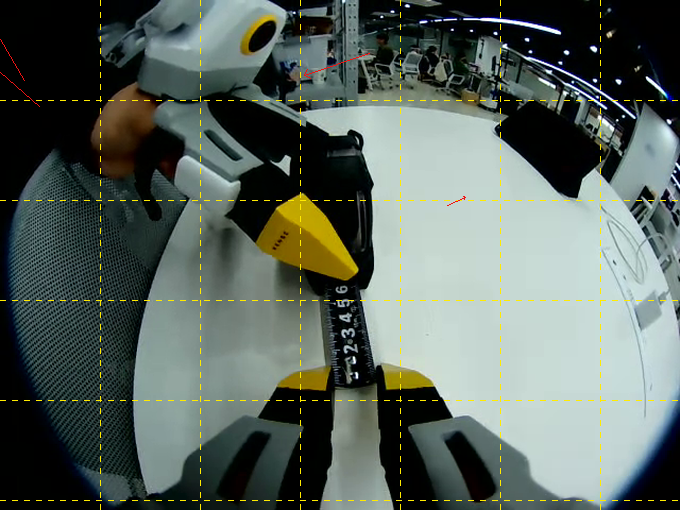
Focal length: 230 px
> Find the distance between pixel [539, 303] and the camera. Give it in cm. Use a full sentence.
Pixel [539, 303] appears at a camera distance of 14.0 centimetres.
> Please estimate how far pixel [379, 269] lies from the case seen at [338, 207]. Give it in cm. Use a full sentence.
Pixel [379, 269] and the case seen at [338, 207] sit about 6.9 centimetres from each other.
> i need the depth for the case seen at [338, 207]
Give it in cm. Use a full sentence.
The z-distance from the camera to the case seen at [338, 207] is 11.2 centimetres.
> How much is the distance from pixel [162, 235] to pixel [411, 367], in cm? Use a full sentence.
The vector from pixel [162, 235] to pixel [411, 367] has a length of 29.2 centimetres.
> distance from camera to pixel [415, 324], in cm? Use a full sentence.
Pixel [415, 324] lies at roughly 14.0 centimetres from the camera.
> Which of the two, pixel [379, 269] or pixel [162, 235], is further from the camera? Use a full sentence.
Of pixel [379, 269] and pixel [162, 235], the more remote from the camera is pixel [162, 235].
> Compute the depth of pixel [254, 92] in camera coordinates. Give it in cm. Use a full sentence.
Pixel [254, 92] lies at roughly 12.7 centimetres from the camera.
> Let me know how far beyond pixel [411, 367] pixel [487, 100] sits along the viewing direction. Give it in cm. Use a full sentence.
Pixel [487, 100] is more remote from the camera than pixel [411, 367] by 280.6 centimetres.
